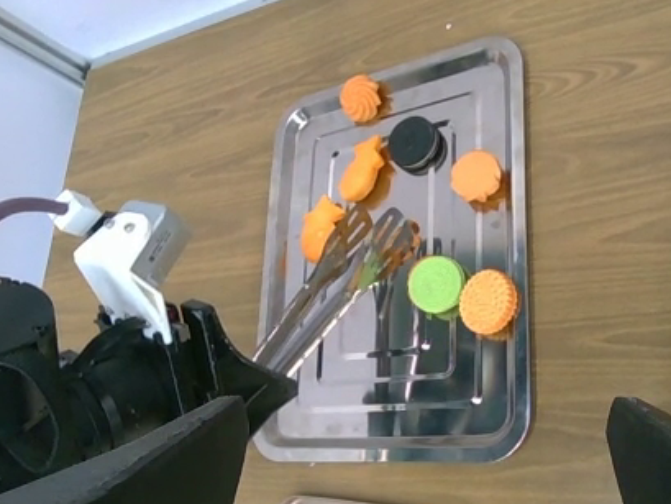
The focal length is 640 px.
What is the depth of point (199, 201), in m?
0.694
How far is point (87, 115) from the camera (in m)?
0.848
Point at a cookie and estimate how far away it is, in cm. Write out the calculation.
Position in the image: (433, 283)
Edges: (428, 314), (442, 255)
Size in the image = √((442 − 428)² + (314 − 255)²) = 61 px
True size ≈ 4.8 cm
Depth = focal length × true size ÷ size in the image = 640 × 4.8 ÷ 61 = 50.4 cm
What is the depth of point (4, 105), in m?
0.826
